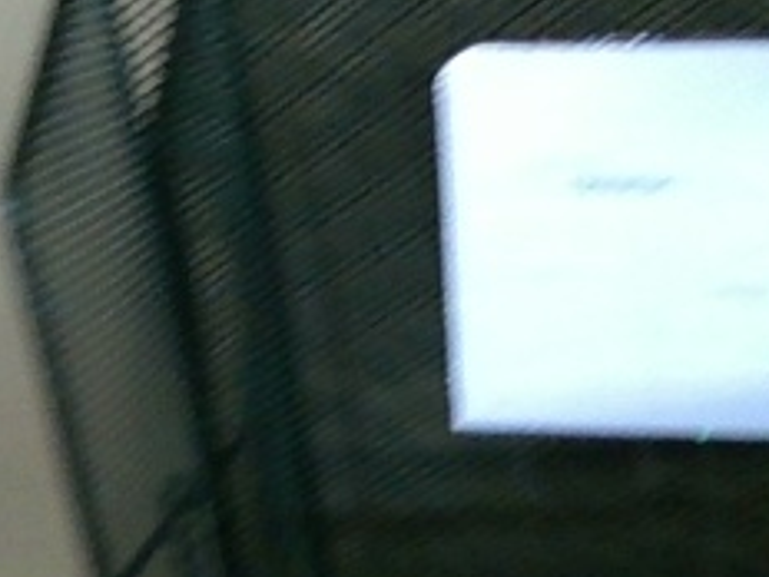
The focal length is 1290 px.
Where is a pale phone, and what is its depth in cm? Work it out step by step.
Location: (624, 237)
Opposite edges: (623, 41), (623, 439)
Size in pixels = 439 - 41 = 398 px
Physical size ≈ 8.4 cm
Distance from the camera = focal length · physical size / size in pixels = 1290 · 8.4 / 398 = 27.2 cm
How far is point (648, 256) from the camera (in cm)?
26.5
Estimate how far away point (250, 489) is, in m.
0.35
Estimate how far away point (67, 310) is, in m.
0.25
